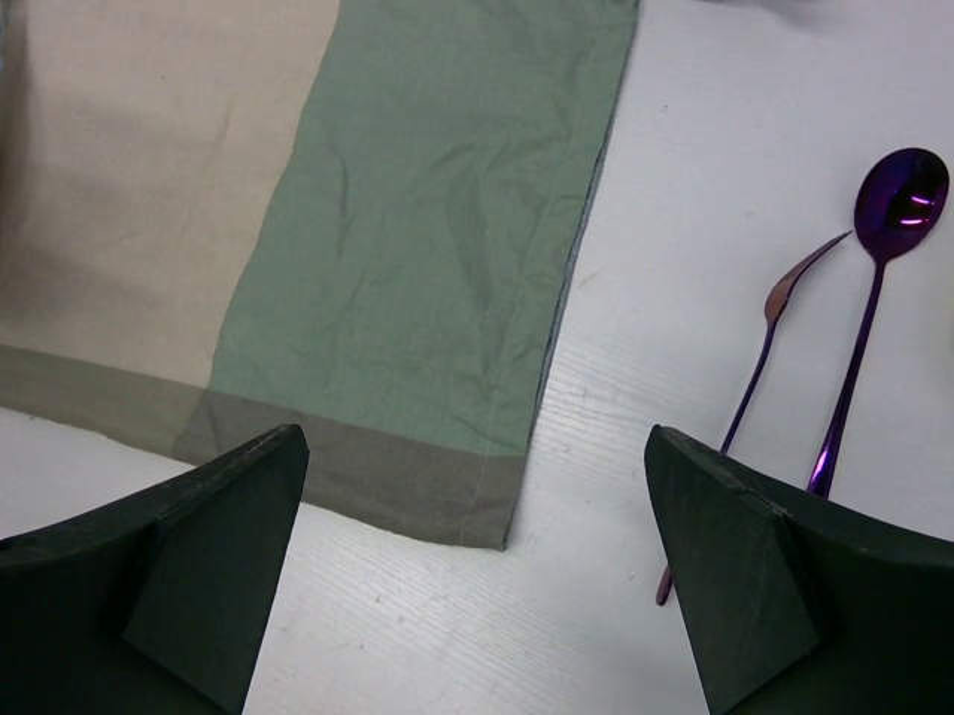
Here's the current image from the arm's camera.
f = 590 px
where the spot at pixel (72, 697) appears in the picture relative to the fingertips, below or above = below
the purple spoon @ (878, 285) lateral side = right
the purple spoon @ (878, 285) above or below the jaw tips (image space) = above
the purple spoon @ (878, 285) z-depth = 30cm
